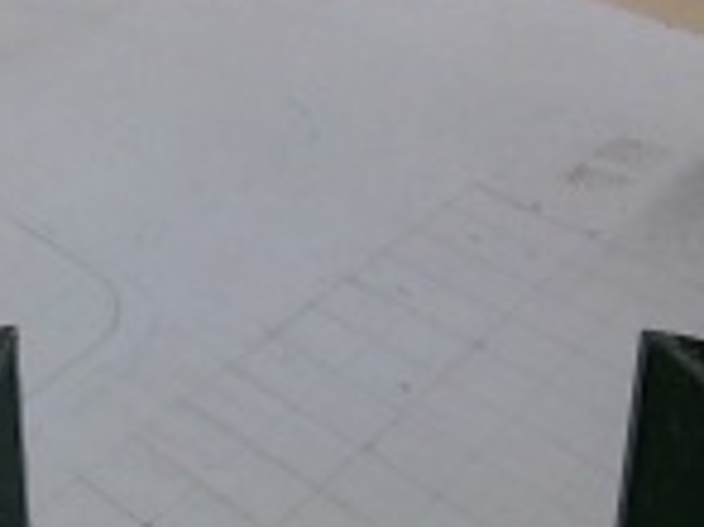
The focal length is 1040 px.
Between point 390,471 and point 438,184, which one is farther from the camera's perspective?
point 438,184

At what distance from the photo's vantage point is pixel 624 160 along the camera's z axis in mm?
426

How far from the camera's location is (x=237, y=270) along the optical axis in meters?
0.338

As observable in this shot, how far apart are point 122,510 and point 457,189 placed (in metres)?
0.192

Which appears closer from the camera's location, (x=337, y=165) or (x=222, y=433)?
(x=222, y=433)

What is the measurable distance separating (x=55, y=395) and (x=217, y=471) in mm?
53

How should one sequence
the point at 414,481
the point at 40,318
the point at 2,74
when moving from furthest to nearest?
1. the point at 2,74
2. the point at 40,318
3. the point at 414,481

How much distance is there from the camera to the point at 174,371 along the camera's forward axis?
0.972 feet

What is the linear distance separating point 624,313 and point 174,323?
14.4 centimetres

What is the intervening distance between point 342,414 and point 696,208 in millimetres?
181

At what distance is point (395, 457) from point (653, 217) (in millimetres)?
164

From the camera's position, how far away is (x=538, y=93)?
1.520ft

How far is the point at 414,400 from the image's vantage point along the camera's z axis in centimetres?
29.9

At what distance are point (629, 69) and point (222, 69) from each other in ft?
0.601

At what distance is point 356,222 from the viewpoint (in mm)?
370

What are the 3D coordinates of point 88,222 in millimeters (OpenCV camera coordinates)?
(-91, -14, 351)

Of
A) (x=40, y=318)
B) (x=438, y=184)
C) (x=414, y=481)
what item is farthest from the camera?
(x=438, y=184)

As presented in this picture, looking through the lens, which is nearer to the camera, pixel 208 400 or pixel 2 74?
pixel 208 400

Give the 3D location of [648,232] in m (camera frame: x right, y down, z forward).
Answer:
(0.103, -0.010, 0.385)

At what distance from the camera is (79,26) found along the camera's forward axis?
472mm

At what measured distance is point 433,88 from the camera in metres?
0.459

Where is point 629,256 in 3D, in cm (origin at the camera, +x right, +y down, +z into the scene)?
(9.4, -0.2, 37.3)

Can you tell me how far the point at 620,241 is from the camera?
37.8 centimetres
